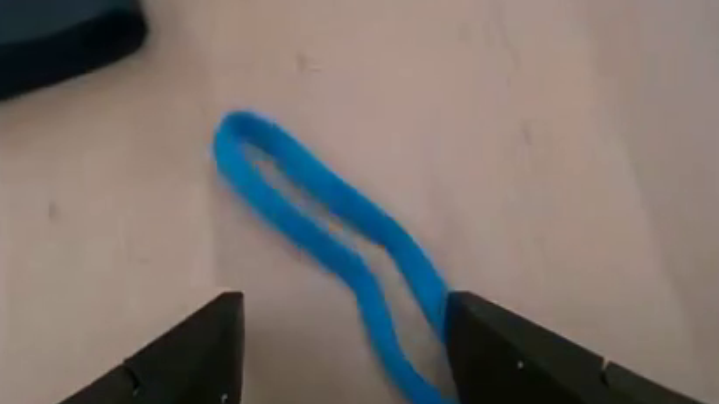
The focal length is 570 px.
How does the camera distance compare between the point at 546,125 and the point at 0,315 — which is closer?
the point at 0,315

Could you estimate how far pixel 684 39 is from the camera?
0.479 feet

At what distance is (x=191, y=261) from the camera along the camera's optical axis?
0.12 meters

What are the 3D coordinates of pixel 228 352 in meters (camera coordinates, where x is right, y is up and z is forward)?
(-0.020, -0.023, 0.086)

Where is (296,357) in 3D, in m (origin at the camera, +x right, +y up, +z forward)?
(-0.013, -0.031, 0.111)

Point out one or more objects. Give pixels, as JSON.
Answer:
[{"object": "black band", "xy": [13, 30]}]

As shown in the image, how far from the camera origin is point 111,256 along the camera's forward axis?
0.11 metres

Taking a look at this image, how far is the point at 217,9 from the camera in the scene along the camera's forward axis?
13.7cm

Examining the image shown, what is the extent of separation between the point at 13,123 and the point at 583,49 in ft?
0.44

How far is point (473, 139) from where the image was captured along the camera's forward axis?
0.13 meters

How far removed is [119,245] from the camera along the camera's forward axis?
0.12 m

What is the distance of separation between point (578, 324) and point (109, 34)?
118 mm

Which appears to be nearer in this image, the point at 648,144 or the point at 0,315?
the point at 0,315

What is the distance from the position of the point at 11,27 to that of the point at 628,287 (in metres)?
0.14

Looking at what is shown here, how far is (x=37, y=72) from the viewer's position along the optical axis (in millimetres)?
121

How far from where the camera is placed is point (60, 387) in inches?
4.10

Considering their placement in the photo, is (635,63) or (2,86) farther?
(635,63)

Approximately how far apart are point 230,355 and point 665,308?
8.9cm
